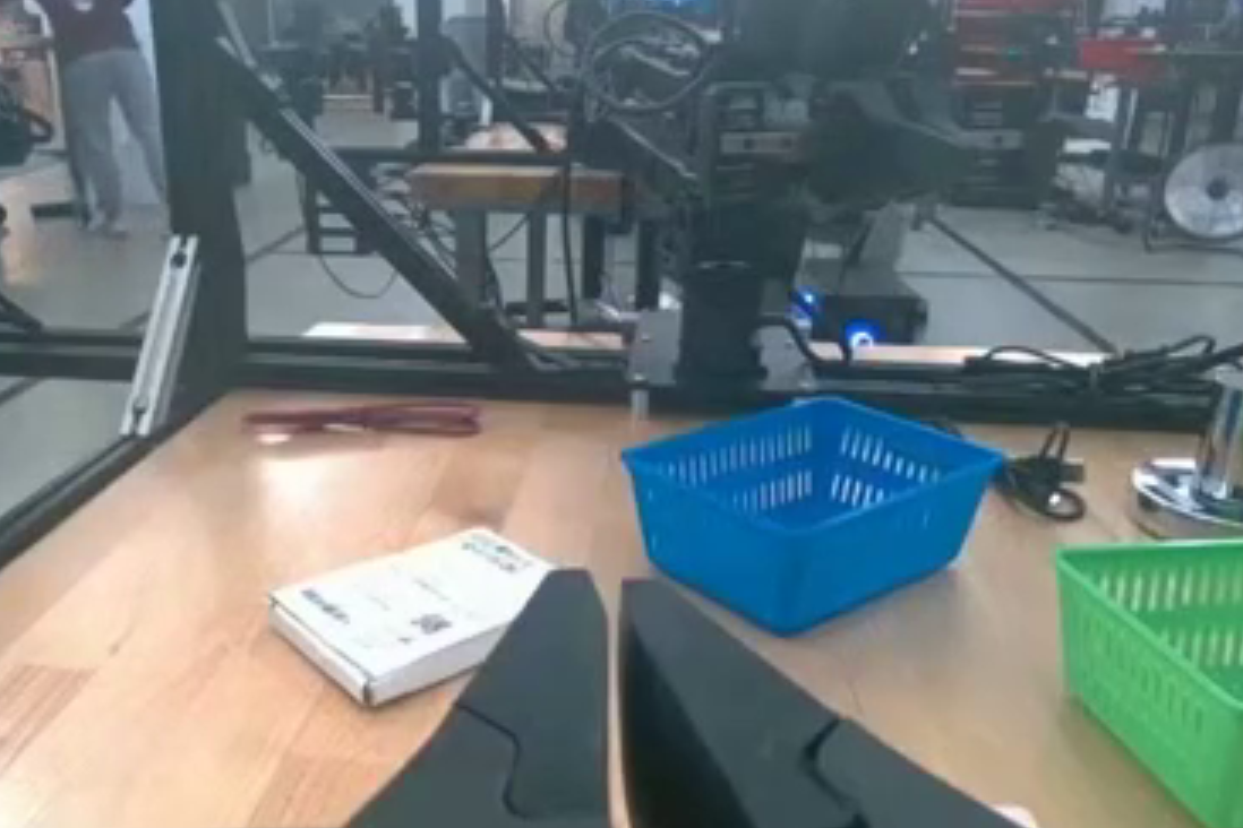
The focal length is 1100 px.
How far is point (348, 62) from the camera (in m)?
2.823
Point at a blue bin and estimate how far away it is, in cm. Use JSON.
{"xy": [748, 527], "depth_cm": 46.4}
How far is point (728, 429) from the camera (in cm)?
56.0
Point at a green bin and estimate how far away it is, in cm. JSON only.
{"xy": [1224, 649], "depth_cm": 43.6}
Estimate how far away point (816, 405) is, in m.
0.598
